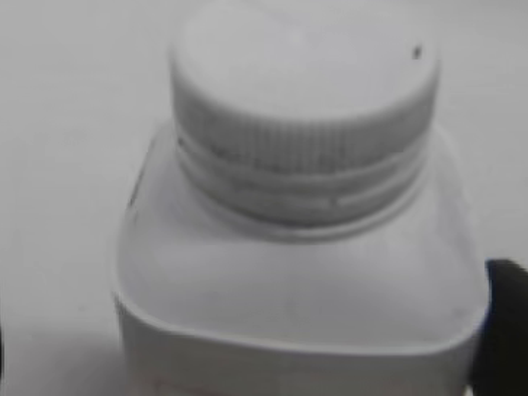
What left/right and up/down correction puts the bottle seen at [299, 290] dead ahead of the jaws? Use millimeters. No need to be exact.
right: 9, up: 16

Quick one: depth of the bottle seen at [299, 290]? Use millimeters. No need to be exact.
100

